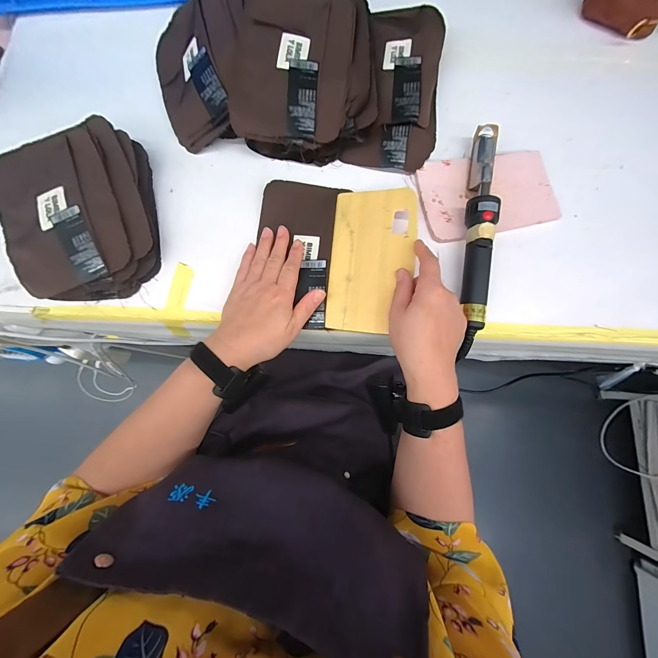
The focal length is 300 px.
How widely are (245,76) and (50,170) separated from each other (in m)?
0.267

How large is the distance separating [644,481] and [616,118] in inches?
42.95

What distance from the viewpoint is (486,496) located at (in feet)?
4.696

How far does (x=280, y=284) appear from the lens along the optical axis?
35.8 cm

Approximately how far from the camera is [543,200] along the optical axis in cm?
40.5

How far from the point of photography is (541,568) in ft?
4.069

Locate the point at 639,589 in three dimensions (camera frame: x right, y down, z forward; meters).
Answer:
(1.006, 0.844, 0.981)

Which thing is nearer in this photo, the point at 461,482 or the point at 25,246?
the point at 461,482

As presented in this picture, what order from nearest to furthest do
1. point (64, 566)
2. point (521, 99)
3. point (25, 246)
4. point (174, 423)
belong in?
point (64, 566), point (174, 423), point (25, 246), point (521, 99)

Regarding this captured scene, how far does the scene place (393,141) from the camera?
0.408 metres

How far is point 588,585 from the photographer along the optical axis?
110.4 centimetres

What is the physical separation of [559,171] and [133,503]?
2.103 ft

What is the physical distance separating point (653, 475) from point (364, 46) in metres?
1.370

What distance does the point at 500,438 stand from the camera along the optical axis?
136.5 centimetres

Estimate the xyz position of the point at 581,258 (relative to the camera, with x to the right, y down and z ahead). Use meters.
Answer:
(0.338, -0.094, 0.406)

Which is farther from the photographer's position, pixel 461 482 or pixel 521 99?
pixel 521 99

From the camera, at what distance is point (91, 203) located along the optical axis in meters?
0.367

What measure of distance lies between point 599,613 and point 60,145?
76.09 inches

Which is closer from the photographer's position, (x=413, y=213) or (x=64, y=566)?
(x=64, y=566)

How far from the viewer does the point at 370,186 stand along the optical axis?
1.360 feet

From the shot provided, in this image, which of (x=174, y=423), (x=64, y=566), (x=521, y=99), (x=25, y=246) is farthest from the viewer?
(x=521, y=99)

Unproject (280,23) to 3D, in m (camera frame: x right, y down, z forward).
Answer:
(-0.061, -0.381, 0.377)
